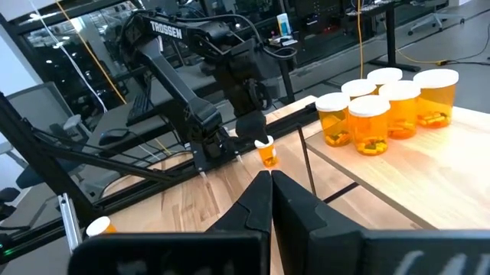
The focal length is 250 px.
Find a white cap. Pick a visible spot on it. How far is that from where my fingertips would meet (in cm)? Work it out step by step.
Where the fingertips would meet: at (273, 179), depth ~ 10.9 cm
White cap: at (368, 106), depth ~ 29.2 cm
Forward = object depth - fingertip depth = 29.2 - 10.9 = 18.3 cm
Right of the fingertips ~ 13.0 cm
Down from the fingertips ~ -5.5 cm
Straight-line distance = sqrt(forward**2 + right**2 + down**2) = sqrt(18.3**2 + 13.0**2 + (-5.5)**2) = 23.1 cm
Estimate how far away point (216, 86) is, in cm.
100.2
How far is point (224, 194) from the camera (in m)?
0.578
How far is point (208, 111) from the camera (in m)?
0.622
